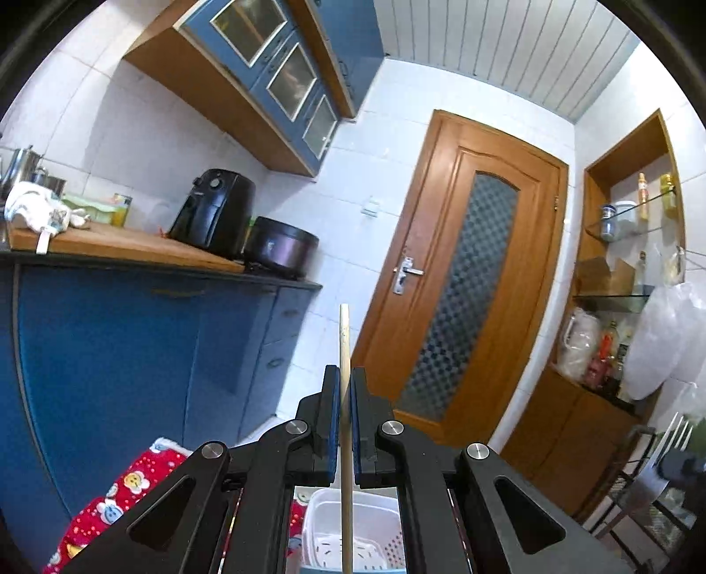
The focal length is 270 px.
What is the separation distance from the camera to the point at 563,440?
655 millimetres

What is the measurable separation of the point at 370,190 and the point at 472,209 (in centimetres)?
52.4

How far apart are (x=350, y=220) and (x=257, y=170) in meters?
0.586

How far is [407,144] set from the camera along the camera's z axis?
4.095 feet

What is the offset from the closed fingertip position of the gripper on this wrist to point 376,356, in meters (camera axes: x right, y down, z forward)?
(0.139, 0.223, 1.156)

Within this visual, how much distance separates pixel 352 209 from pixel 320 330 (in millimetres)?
626

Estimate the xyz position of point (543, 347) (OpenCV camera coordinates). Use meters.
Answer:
(0.990, 0.224, 1.104)

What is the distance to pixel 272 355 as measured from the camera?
1.133 m

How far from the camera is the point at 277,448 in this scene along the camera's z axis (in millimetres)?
66

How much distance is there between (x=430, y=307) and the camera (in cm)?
123.7

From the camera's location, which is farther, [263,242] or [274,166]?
[274,166]

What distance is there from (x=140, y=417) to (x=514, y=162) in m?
1.835

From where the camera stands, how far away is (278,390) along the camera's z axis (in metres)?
1.339

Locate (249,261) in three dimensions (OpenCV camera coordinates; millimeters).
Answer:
(-409, -172, 1087)

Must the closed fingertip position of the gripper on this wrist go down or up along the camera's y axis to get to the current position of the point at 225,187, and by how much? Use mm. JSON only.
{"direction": "up", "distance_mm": 397}

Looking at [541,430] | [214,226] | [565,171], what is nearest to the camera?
[214,226]

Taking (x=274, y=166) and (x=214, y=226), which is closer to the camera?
(x=214, y=226)

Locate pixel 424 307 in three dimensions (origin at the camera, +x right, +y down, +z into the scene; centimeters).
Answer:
(35.8, 2.0, 124.2)

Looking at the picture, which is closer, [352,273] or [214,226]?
[214,226]

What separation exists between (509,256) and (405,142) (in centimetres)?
79.8

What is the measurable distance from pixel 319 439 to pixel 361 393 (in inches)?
1.04

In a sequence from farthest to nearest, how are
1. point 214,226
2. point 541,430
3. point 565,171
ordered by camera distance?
point 565,171 → point 541,430 → point 214,226

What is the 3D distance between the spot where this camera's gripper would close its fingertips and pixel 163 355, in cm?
55.4

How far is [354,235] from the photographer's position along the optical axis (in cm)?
131.9

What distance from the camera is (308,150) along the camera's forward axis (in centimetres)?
114.2

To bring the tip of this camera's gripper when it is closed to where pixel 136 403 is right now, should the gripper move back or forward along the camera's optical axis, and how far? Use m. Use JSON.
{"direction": "forward", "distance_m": 0.305}

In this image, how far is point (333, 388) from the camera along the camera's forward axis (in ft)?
0.325
